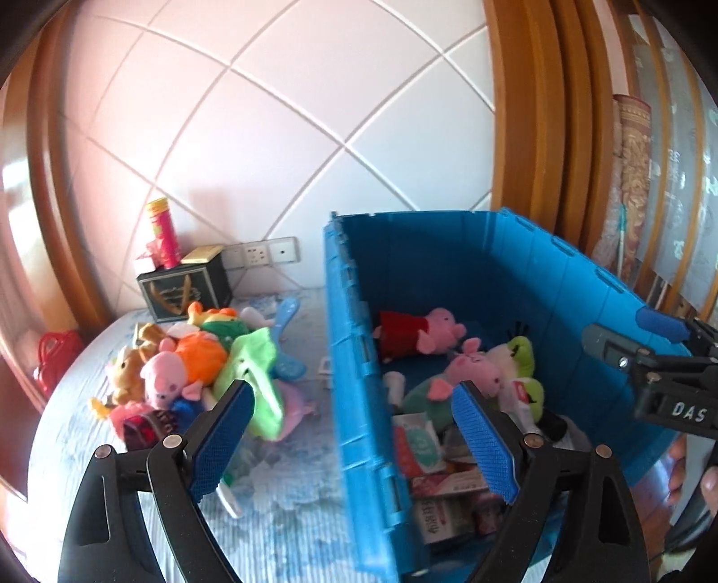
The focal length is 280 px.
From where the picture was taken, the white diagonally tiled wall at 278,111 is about 58.7 centimeters away.
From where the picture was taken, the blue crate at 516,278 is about 51.0 centimeters away.
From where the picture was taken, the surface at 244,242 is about 78.5 centimeters away.
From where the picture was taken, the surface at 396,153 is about 68.2 centimeters away.
